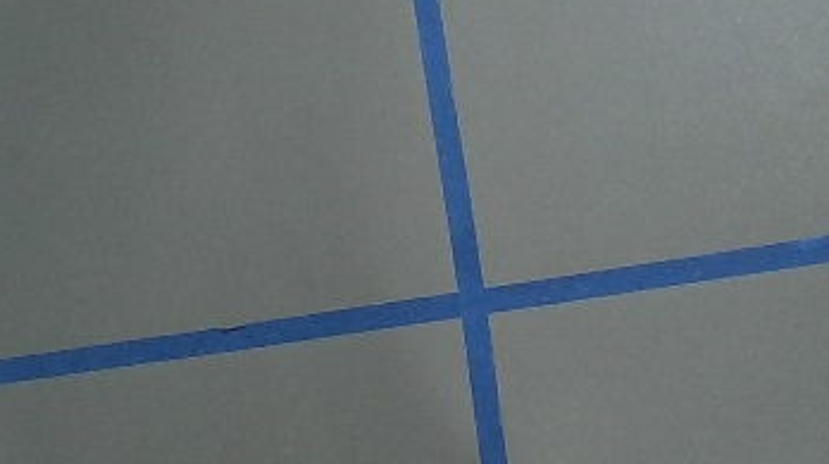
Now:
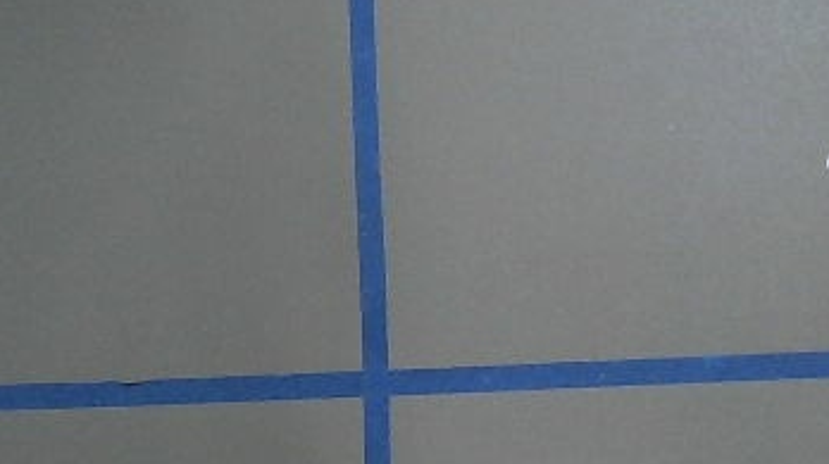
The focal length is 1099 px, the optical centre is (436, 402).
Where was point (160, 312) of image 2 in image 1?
[253, 256]
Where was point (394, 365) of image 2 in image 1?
[489, 283]
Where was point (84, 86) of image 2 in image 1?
[155, 45]
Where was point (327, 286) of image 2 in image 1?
[414, 213]
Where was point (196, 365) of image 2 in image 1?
[293, 304]
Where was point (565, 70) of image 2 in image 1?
out of view
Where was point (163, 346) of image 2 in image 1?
[259, 289]
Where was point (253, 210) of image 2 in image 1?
[334, 147]
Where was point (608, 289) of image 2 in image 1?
[695, 184]
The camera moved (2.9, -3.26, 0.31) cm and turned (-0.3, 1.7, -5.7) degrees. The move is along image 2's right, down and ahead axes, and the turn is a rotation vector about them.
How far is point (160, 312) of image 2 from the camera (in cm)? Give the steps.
Match in image 1: (253, 256)
Lens distortion: small
With the camera's turn undone = (253, 256) rotated by (0.3, -1.7, 5.7) degrees = (235, 230)
Disparity in y = 230 - 312 = -82 px
Pixels from centre = 230 - 402 = -172 px
Depth = (focal length * move down - pixels from centre * move ahead) / disparity = (1099 * (-3.26) - (-172) * 0.31) / (-82) = (-3582.74 - (-53.32)) / (-82) = -3529.42 / (-82) = 43.0 cm
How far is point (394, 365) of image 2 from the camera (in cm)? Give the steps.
Match in image 1: (489, 283)
Lens distortion: small
With the camera's turn undone = (489, 283) rotated by (0.3, -1.7, 5.7) degrees = (468, 282)
Disparity in y = 282 - 365 = -83 px
Pixels from centre = 282 - 402 = -120 px
Depth = (focal length * move down - pixels from centre * move ahead) / disparity = (1099 * (-3.26) - (-120) * 0.31) / (-83) = (-3582.74 - (-37.2)) / (-83) = -3545.54 / (-83) = 42.7 cm
